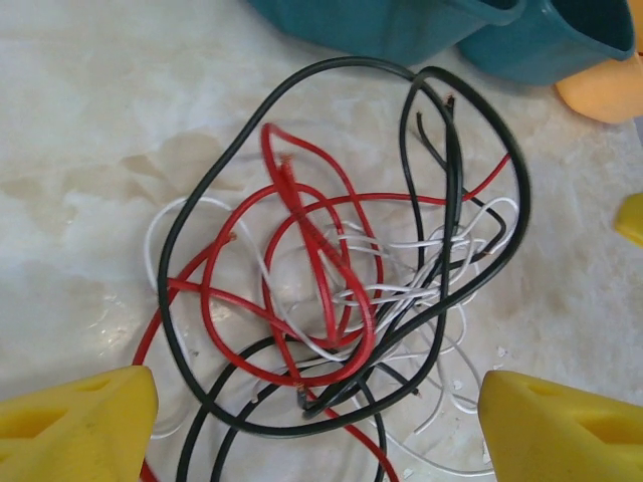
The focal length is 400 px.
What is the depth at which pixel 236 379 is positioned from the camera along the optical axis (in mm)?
147

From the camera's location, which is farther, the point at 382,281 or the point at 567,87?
the point at 567,87

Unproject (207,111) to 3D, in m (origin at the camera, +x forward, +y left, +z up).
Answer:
(0.163, 0.044, 0.055)

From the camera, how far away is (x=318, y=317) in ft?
0.567

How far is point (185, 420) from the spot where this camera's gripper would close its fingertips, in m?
0.066

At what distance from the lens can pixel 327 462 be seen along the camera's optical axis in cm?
16.1

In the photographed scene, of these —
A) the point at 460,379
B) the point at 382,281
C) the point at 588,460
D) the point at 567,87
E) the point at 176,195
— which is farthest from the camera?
the point at 567,87

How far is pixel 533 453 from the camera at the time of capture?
0.239ft

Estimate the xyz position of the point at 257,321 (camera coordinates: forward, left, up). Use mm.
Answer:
(157, 23, -31)

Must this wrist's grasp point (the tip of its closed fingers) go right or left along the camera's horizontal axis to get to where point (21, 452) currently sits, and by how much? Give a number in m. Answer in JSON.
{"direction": "left", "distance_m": 0.044}

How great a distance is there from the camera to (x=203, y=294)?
141 millimetres

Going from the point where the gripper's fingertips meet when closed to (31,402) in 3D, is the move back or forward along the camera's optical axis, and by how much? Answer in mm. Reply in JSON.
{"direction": "back", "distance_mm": 21}

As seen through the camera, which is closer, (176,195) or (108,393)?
(108,393)

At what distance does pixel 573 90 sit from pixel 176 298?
394 mm

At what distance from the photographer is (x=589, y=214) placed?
14.13 inches

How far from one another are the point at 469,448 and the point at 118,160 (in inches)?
8.56

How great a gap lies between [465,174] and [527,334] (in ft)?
0.377

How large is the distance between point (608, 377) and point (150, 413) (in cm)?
35.8

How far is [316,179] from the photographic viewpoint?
0.617 feet

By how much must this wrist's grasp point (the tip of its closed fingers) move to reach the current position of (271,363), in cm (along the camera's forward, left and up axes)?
(6.3, 1.8, -1.3)

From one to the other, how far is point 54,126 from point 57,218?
3.2 centimetres

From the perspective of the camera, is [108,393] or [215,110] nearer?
[108,393]

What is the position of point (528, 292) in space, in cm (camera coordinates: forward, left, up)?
(27.3, -14.9, -3.4)

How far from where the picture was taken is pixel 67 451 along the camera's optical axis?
0.063 metres

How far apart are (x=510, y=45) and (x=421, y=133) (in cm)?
9.4

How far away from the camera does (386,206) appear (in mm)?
211

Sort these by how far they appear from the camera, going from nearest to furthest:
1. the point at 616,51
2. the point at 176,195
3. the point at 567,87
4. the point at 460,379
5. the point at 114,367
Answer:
the point at 114,367, the point at 176,195, the point at 460,379, the point at 616,51, the point at 567,87
